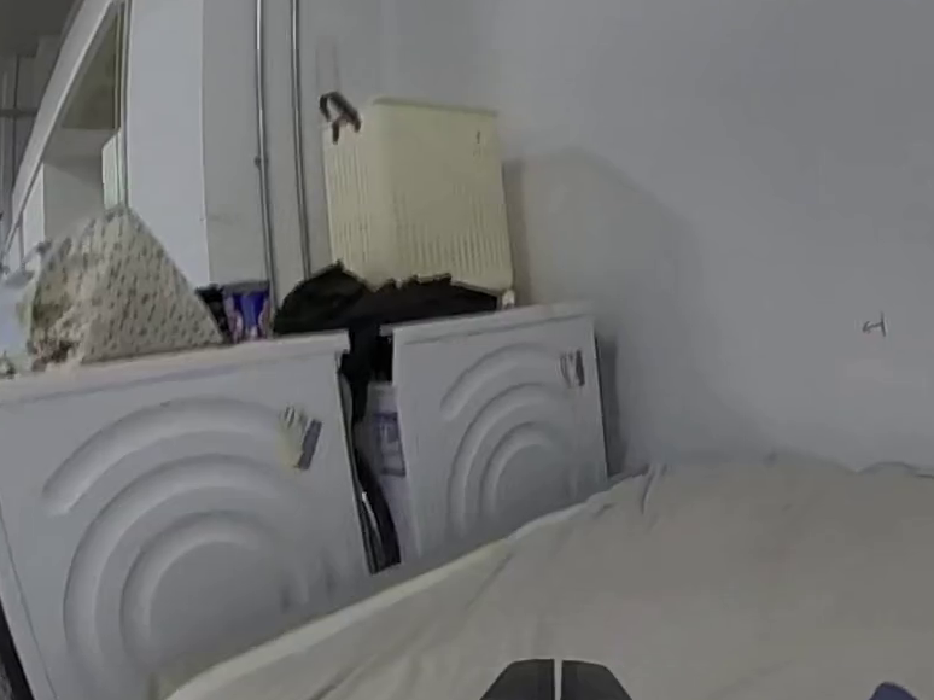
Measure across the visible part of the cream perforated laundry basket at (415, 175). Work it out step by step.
Real span ~ 41.5 cm
Edge pixels: (328, 205), (502, 193)
Apparent span = sqrt((502 - 328)**2 + (205 - 193)**2) = 174 px
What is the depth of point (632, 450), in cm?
165.2
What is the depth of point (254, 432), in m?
0.899
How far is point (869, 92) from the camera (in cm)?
117.1
